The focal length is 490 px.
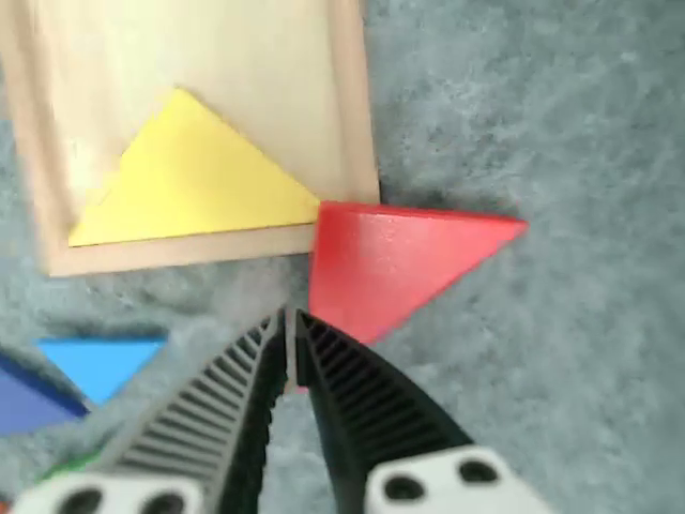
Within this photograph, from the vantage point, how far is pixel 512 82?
14.3 cm

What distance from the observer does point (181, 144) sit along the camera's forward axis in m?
0.154

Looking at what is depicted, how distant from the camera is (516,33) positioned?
0.139 metres

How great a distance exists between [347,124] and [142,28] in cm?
6.9

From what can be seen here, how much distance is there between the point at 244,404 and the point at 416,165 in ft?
0.308

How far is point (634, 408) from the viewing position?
16.5 cm

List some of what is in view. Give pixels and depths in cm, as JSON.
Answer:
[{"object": "red triangle", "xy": [397, 262], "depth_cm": 14.9}, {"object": "yellow triangle", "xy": [194, 182], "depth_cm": 15.7}, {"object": "blue triangle", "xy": [103, 363], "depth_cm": 17.1}, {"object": "tray", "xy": [348, 96], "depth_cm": 14.5}]

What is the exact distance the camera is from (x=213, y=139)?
0.153 m

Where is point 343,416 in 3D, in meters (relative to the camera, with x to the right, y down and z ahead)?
(0.002, 0.030, 0.088)

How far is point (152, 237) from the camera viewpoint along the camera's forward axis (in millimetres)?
163

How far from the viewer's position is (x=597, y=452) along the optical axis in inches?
6.60

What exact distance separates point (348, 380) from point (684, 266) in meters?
0.122

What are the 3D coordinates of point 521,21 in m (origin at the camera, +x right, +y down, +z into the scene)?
(0.053, -0.064, 0.137)

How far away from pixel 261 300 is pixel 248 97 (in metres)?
0.066

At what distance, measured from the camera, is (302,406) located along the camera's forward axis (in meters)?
0.170
